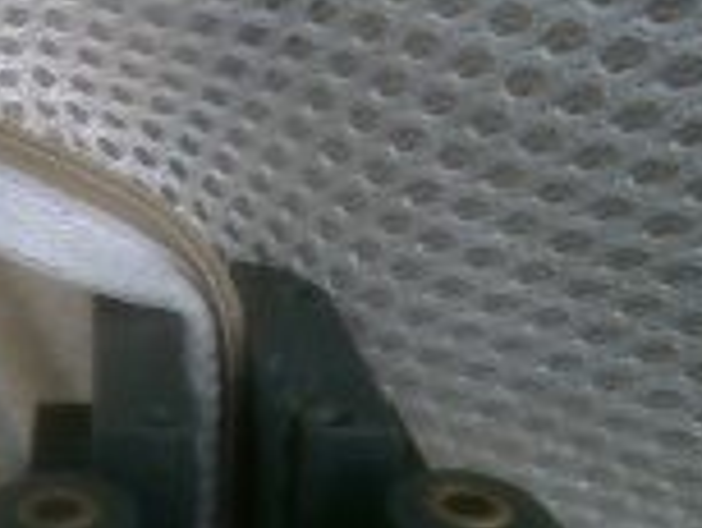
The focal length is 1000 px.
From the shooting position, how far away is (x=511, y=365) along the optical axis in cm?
10.6

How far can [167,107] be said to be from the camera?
0.099 m

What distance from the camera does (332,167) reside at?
9.9cm

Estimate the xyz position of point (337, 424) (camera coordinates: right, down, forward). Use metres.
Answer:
(-0.001, 0.012, 0.076)

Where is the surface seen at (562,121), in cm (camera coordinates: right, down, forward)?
(1.7, -1.2, 9.4)

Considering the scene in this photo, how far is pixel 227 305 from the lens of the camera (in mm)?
94

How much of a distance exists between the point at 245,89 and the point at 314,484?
4.1 centimetres

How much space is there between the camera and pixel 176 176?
0.101 metres

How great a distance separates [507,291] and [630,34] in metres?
0.026

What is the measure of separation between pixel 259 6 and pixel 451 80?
0.061 feet

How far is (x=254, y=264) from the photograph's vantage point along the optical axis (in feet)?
0.343

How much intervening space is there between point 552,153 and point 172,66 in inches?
1.40

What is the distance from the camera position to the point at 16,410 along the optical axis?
4.30 inches

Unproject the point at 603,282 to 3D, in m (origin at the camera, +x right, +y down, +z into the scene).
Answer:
(0.023, 0.002, 0.101)

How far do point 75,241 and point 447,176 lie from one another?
3.5cm

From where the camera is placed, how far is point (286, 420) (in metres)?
0.077

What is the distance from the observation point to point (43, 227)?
93 mm
